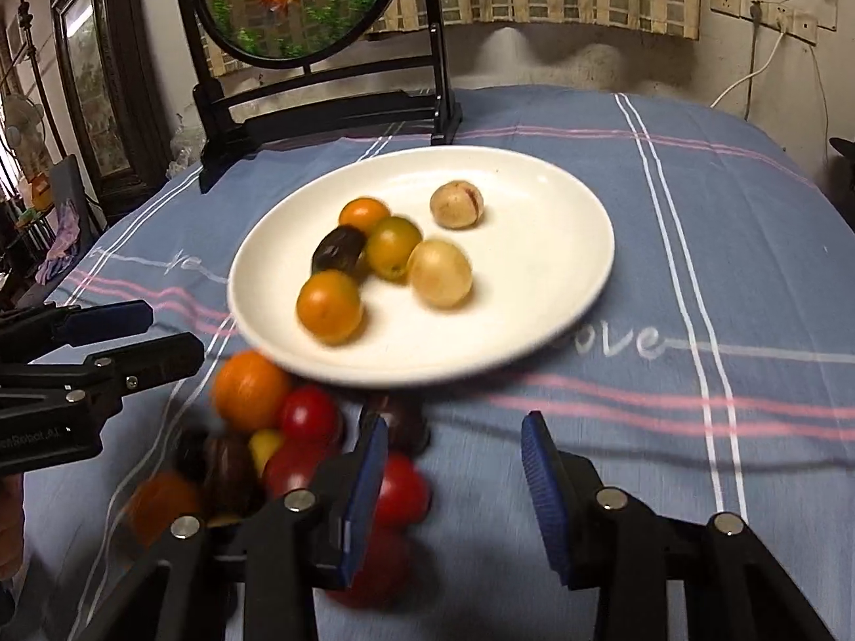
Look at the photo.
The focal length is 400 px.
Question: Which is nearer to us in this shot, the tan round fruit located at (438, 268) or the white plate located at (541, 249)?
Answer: The tan round fruit, I think.

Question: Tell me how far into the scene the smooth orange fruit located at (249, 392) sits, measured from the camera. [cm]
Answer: That's 17.4 cm.

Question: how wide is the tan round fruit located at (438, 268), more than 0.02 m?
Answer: yes

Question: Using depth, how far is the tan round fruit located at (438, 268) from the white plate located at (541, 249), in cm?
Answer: Straight line: 8.4 cm.

